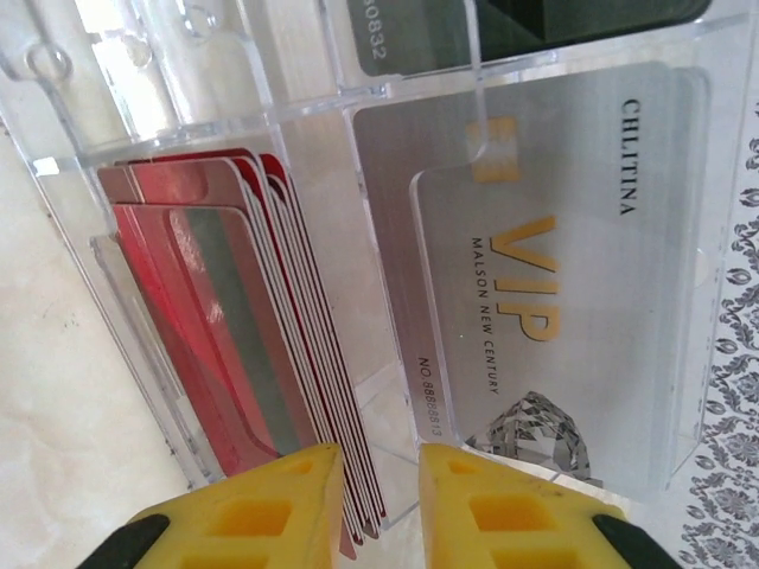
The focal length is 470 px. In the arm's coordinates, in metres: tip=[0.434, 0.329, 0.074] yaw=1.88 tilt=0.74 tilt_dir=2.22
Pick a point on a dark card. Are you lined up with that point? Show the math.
Dark card: at (403, 30)
Where the gripper would land if lowered straight down: (361, 451)
Offset right in the picture ≈ 0.004 m
Offset up in the picture ≈ 0.081 m
Picture right, in the arm's axes = (cos(yaw), sin(yaw)) = (cos(1.88), sin(1.88)) = (-0.304, 0.953)
Picture up, in the arm's axes = (-sin(yaw), cos(yaw)) = (-0.953, -0.304)
Move = offset right × picture right + offset up × picture up = 0.004 × (-0.304, 0.953) + 0.081 × (-0.953, -0.304) = (-0.078, -0.021) m
Goal = tip + move = (0.434, 0.329) + (-0.078, -0.021) = (0.356, 0.308) m
Distance to move = √((-0.078)² + (-0.021)²) = 0.081 m
Lined up (within 0.02 m)? 0.081 ≥ 0.02, so no
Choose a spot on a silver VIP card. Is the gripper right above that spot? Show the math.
Silver VIP card: at (534, 273)
Where the gripper would land if lowered straight down: (361, 451)
Offset right in the picture ≈ 0.024 m
Offset up in the picture ≈ 0.039 m
Picture right, in the arm's axes = (cos(yaw), sin(yaw)) = (cos(1.88), sin(1.88)) = (-0.304, 0.953)
Picture up, in the arm's axes = (-sin(yaw), cos(yaw)) = (-0.953, -0.304)
Move = offset right × picture right + offset up × picture up = 0.024 × (-0.304, 0.953) + 0.039 × (-0.953, -0.304) = (-0.044, 0.011) m
Goal = tip + move = (0.434, 0.329) + (-0.044, 0.011) = (0.390, 0.340) m
Distance to move = √((-0.044)² + 0.011²) = 0.045 m
Lined up (within 0.02 m)? 0.045 ≥ 0.02, so no
